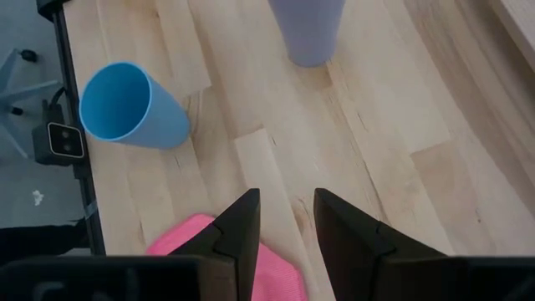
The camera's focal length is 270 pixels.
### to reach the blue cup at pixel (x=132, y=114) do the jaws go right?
No

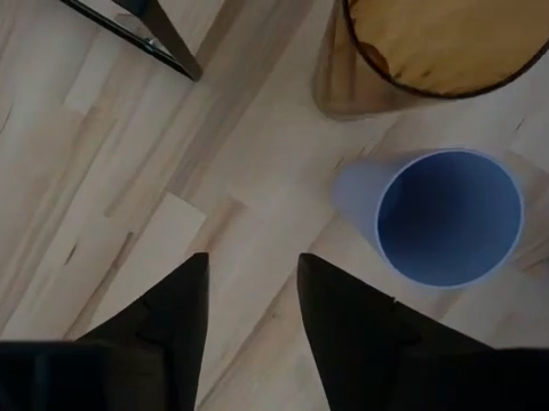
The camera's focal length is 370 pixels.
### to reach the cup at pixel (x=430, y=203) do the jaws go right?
Yes

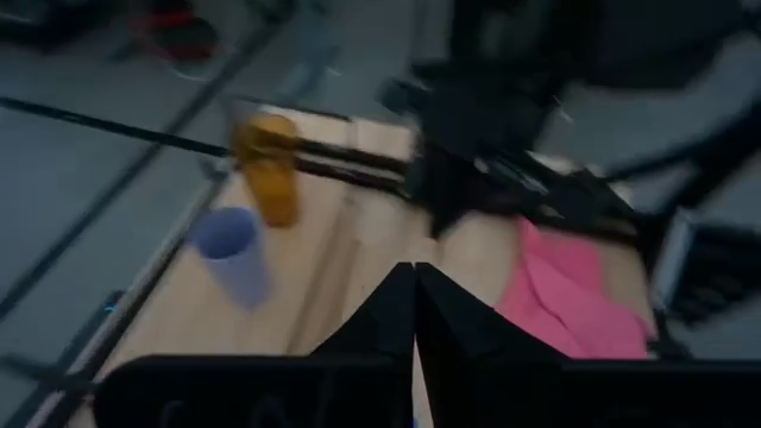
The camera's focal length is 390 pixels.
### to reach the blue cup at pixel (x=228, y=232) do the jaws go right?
No

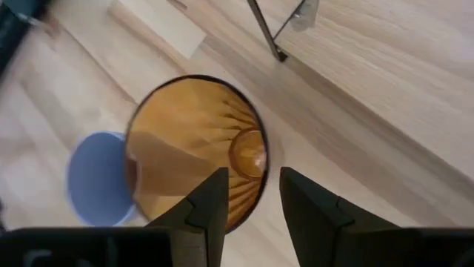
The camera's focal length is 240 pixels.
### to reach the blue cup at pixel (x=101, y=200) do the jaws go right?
No

